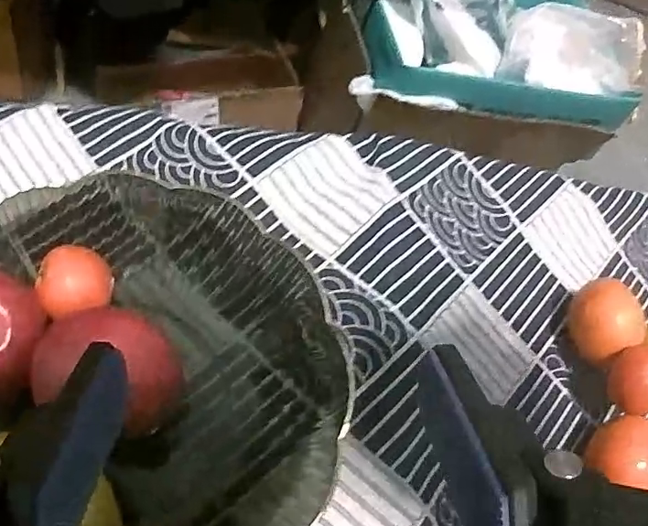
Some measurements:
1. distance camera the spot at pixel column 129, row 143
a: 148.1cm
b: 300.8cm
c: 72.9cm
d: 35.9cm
d: 35.9cm
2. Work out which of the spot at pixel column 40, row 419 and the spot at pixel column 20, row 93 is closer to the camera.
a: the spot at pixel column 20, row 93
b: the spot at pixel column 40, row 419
b: the spot at pixel column 40, row 419
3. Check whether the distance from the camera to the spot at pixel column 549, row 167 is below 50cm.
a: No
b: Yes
a: No
